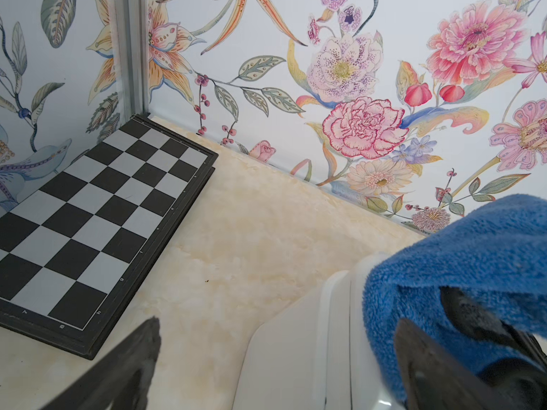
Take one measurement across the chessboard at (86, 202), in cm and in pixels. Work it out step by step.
Actual size ≈ 31.2 cm
Edge pixels: (6, 327), (141, 117)
Apparent size = √((141 - 6)² + (327 - 117)²) = 250 px
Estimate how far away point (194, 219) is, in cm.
39.1
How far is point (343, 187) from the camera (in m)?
0.581
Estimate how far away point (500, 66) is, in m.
0.370
